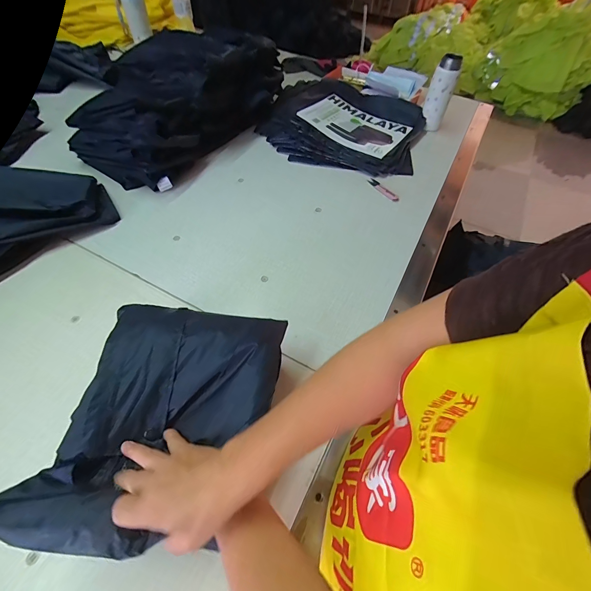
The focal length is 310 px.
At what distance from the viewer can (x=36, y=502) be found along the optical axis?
0.965 feet

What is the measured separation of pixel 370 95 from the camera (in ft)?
3.307

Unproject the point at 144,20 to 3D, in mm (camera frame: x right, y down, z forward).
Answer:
(-542, -987, 1109)

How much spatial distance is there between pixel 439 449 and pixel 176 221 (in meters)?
0.673

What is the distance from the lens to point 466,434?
0.167 meters

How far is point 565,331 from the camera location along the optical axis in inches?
6.61

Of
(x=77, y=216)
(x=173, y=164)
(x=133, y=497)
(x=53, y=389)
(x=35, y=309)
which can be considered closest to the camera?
(x=133, y=497)

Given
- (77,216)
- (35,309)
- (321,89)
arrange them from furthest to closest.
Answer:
1. (321,89)
2. (77,216)
3. (35,309)

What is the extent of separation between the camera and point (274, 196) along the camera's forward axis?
73.7 centimetres

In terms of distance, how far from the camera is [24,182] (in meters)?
0.642

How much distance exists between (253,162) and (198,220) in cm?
24.4

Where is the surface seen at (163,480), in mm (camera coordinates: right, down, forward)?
(-121, 170, 284)

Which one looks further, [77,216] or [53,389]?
[77,216]

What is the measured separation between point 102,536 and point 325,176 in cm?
78.3

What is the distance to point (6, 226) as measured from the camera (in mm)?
576

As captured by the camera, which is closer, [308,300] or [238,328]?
[238,328]

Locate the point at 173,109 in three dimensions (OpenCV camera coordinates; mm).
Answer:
(-283, -434, 719)

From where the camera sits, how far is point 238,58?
737 millimetres

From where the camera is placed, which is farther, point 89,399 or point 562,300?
point 89,399

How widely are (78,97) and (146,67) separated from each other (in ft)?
1.274

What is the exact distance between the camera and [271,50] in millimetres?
847

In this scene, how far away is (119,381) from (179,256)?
329 millimetres

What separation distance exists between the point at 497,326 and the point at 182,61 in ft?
2.689
